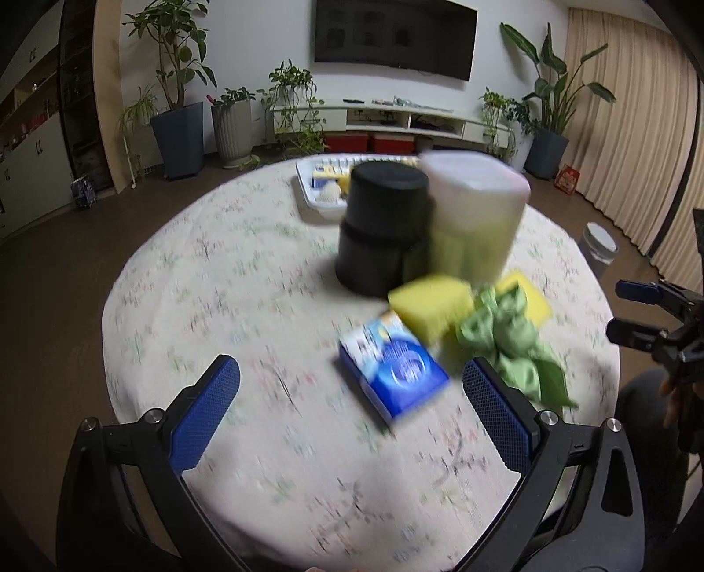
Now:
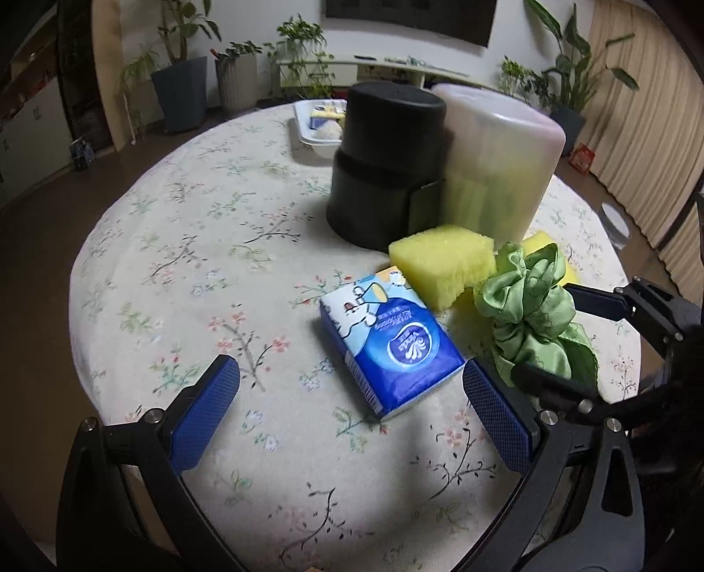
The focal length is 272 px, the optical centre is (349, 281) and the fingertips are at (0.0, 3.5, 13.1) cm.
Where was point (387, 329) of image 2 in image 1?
[391, 360]
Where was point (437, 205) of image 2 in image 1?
[425, 258]
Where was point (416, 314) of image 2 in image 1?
[412, 348]
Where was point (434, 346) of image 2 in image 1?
[427, 372]
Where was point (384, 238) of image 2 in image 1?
[384, 287]
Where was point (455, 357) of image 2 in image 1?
[444, 378]
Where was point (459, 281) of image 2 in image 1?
[443, 320]
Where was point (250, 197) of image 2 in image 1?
[269, 257]
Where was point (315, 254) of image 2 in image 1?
[330, 306]
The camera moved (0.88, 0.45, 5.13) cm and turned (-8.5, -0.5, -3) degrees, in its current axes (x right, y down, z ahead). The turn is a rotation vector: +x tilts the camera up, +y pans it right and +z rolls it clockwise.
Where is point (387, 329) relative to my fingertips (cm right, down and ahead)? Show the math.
Same point in image 1: (391, 360)
Lens distortion: small
With the camera's turn undone = (391, 360) rotated by (8.5, 0.5, 3) degrees = (389, 320)
Shift in y = 320 - 329 = -9 px, too small to triangulate
Estimated depth ≈ 13.7 cm
Right of the camera = (x - centre x) × depth / focal length = (387 - 349) × 13.7 / 272 = 1.9 cm
Down from the camera = (y - centre y) × depth / focal length = (329 - 281) × 13.7 / 272 = 2.4 cm
From the fingertips = (right, down, depth) - fingertips = (1.9, 2.4, 13.7) - (0.0, 3.5, 13.1) = (1.9, -1.1, 0.6) cm
Would the fingertips close on that exact spot? maybe
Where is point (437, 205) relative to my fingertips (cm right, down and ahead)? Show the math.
Same point in image 1: (425, 258)
Lens distortion: too large to triangulate
Estimated depth ≈ 19.3 cm
Right of the camera ≈ 6.7 cm
Down from the camera ≈ -5.8 cm
From the fingertips = (right, down, depth) - fingertips = (6.7, -5.8, 19.3) - (0.0, 3.5, 13.1) = (6.7, -9.3, 6.2) cm
Would the fingertips close on that exact spot? no
